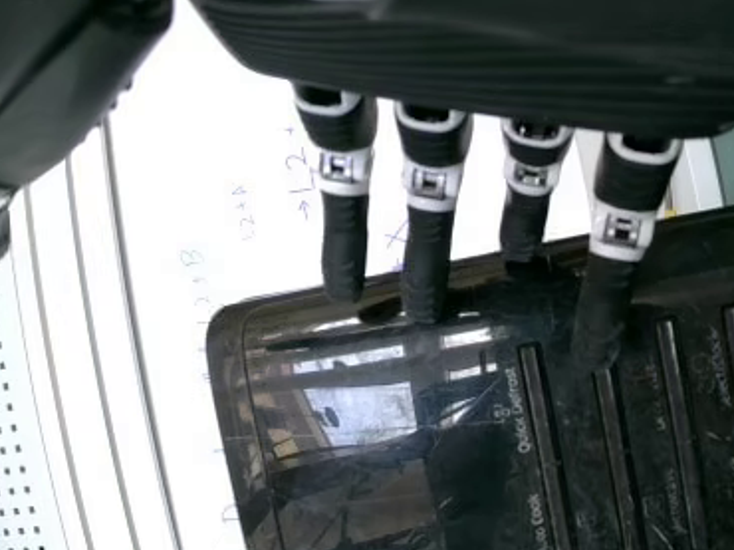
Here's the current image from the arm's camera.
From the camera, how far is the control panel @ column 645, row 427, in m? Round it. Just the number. 0.18
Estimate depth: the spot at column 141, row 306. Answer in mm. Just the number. 687
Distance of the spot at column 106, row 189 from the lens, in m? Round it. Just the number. 0.70
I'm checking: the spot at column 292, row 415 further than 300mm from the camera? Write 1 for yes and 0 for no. 0
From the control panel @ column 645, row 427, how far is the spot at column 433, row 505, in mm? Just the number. 59
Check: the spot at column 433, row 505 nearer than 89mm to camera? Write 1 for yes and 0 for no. 0
